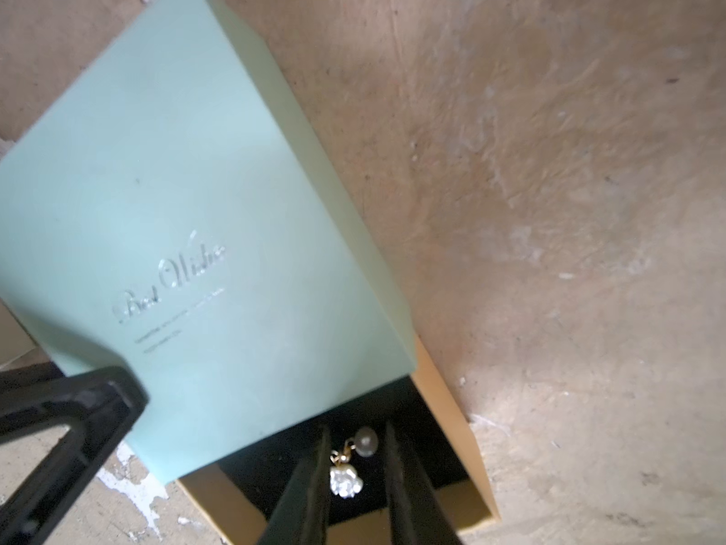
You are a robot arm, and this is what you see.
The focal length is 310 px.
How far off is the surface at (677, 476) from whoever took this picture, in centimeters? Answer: 12.0 centimeters
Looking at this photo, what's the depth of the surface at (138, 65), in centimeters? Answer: 6.4 centimeters
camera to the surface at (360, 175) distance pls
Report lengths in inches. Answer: 3.9 inches
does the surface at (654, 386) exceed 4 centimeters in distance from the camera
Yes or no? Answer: Yes
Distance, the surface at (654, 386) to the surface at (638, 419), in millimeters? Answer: 14 millimeters
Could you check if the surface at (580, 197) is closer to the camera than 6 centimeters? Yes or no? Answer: No
